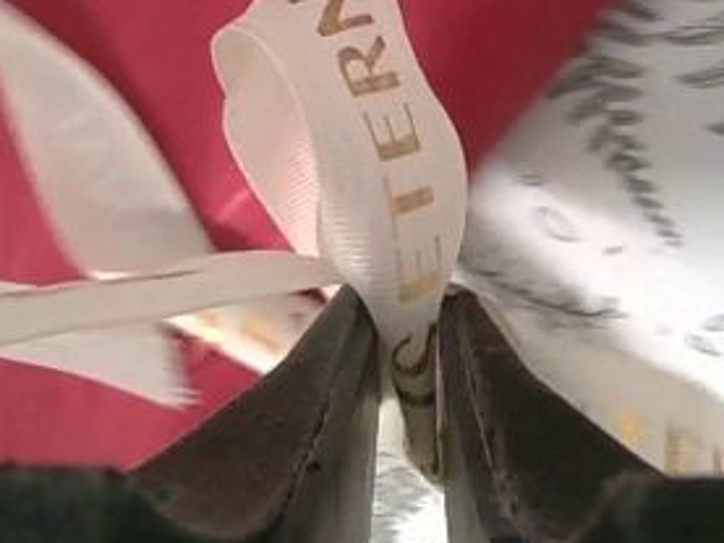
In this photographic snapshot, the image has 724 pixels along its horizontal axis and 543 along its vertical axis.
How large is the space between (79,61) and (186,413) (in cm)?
7.7

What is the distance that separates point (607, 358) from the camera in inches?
7.50

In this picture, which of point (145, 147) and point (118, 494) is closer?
point (118, 494)

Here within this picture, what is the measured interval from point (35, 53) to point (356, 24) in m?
0.089

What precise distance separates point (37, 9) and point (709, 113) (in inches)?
4.93

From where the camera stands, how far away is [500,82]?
0.540 ft

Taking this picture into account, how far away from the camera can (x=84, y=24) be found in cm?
19.2

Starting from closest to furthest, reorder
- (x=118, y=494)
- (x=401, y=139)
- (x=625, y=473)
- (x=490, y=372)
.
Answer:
(x=118, y=494) < (x=625, y=473) < (x=490, y=372) < (x=401, y=139)

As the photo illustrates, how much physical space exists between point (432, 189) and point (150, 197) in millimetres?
80

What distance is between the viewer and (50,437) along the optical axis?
9.82 inches

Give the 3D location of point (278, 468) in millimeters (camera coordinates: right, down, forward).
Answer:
(-7, 16, 85)

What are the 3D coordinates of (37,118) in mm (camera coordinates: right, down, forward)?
(-63, -30, 202)

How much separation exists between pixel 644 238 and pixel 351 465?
9.2 centimetres

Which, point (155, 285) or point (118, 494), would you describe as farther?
point (155, 285)

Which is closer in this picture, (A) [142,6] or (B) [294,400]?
(B) [294,400]

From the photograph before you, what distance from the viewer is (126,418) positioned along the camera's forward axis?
0.234 m

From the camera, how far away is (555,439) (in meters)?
0.090

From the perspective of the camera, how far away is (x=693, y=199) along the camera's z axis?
17.3 cm

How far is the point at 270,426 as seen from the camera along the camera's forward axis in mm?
95

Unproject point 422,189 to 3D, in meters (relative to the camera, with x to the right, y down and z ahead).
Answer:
(0.008, -0.011, 0.134)

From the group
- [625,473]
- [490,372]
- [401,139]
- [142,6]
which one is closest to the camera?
[625,473]

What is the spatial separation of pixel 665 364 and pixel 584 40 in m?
0.060

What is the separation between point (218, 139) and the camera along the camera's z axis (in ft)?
0.614
